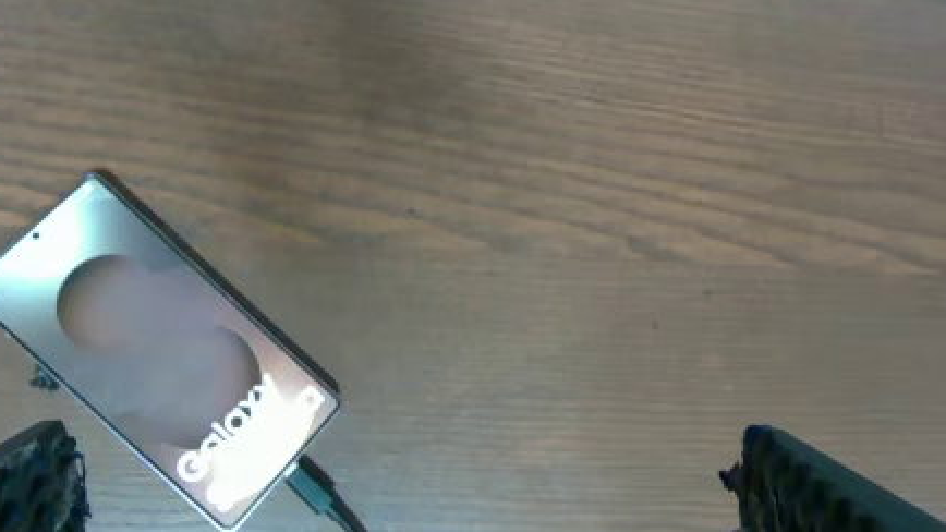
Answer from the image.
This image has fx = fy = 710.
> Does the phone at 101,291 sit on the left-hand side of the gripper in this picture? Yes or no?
Yes.
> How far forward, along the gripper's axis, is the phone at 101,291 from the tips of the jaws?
0.209 m.
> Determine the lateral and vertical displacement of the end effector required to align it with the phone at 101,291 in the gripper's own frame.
0.152 m to the left; 0.104 m down.
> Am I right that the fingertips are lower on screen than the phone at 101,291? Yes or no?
Yes.
